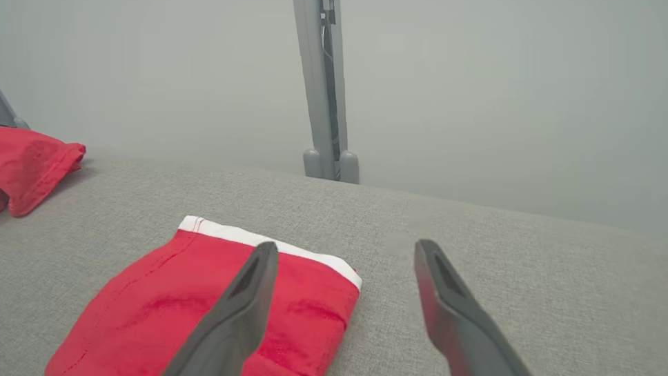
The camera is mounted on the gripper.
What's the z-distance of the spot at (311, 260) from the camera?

0.23 meters

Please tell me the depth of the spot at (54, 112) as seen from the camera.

0.94 meters

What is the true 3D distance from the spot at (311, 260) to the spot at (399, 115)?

0.43 meters

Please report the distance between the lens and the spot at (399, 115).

0.60 meters

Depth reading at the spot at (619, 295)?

0.25 meters

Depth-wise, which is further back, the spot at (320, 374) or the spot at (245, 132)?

the spot at (245, 132)

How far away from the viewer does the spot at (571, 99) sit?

0.49 meters

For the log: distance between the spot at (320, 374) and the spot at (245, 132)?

0.63 meters

